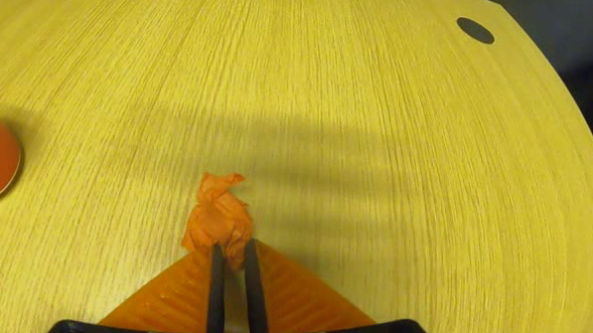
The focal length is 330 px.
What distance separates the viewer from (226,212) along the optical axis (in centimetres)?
15.8

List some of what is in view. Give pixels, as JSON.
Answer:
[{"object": "crumpled paper", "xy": [218, 216]}]

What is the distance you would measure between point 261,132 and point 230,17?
141 mm

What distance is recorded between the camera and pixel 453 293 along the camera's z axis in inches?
6.66

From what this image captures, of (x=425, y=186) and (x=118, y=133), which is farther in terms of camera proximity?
(x=425, y=186)

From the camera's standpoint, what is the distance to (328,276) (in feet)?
0.54

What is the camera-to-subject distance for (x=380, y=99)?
0.765 ft

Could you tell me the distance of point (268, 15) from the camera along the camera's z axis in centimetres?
26.3

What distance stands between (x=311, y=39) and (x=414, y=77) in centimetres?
9.7

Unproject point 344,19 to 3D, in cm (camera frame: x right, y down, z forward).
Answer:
(5.3, -15.9, 28.2)

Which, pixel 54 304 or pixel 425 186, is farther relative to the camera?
pixel 425 186

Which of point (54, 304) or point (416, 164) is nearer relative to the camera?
point (54, 304)

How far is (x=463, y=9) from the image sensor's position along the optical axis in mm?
363

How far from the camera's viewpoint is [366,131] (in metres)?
0.21

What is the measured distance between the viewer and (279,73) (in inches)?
8.92

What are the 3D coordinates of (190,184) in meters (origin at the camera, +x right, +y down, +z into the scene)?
(-0.058, 0.012, 0.171)

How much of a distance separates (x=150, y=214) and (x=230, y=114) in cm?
8.8

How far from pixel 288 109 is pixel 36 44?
235 millimetres
